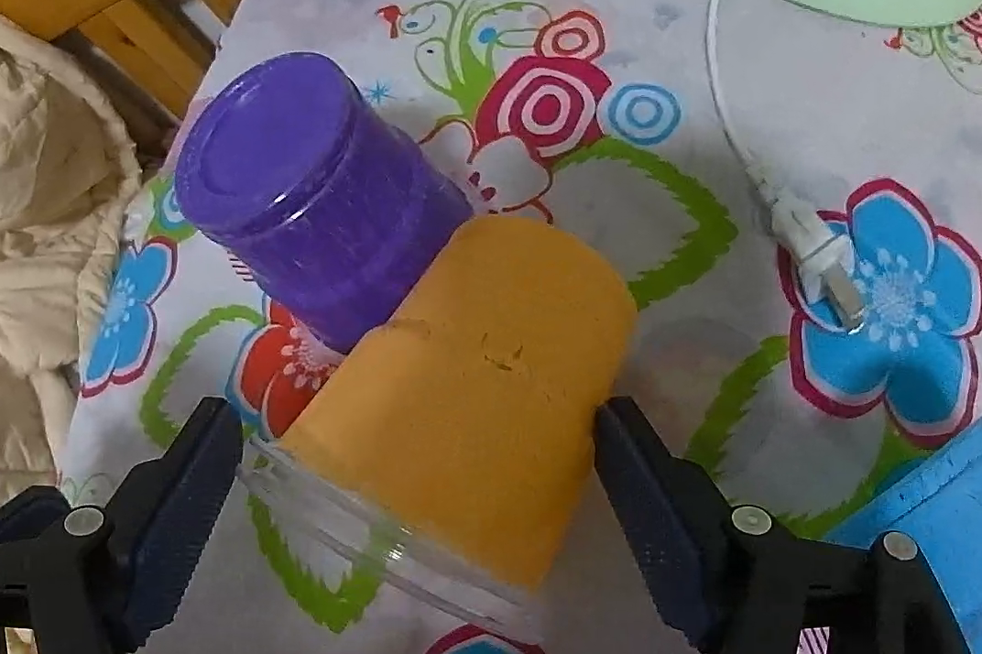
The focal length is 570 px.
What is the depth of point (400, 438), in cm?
10.0
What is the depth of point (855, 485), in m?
0.106
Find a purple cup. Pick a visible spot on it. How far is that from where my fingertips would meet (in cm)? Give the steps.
Where the fingertips would meet: pixel (422, 413), depth ≈ 12.9 cm
Purple cup: pixel (291, 175), depth ≈ 12.0 cm
Ahead = object depth - fingertip depth = 12.0 - 12.9 = -0.9 cm
Right of the fingertips ≈ -2.8 cm
Down from the fingertips ≈ -5.4 cm
Total distance = √(ahead² + right² + down²) = √((-0.9)² + (-2.8)² + (-5.4)²) = 6.1 cm
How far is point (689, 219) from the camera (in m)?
0.160
